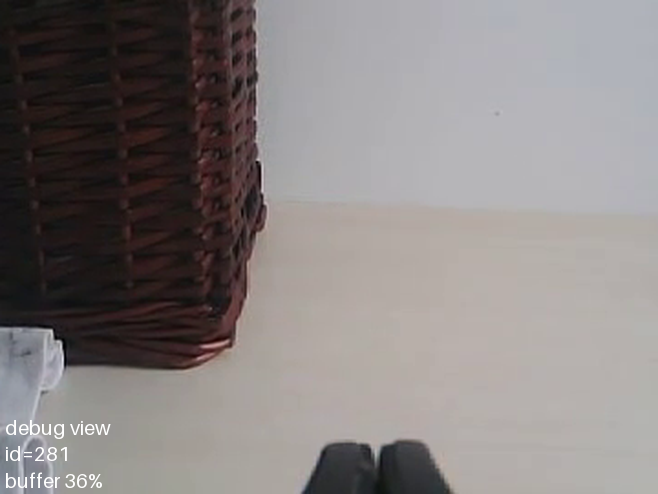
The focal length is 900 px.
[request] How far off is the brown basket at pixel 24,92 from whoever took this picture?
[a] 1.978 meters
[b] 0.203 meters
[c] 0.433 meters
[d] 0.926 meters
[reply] c
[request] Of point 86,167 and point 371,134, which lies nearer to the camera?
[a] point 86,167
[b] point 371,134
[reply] a
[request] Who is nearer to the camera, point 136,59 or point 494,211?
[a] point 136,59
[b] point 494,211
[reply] a
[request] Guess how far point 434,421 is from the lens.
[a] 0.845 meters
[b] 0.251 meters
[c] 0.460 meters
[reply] c
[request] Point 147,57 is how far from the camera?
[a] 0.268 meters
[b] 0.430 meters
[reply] b
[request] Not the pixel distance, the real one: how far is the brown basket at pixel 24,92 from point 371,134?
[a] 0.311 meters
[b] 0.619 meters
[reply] a
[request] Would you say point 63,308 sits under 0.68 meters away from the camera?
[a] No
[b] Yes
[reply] b
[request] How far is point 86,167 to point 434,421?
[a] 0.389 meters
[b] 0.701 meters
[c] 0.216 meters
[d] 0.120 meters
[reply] c
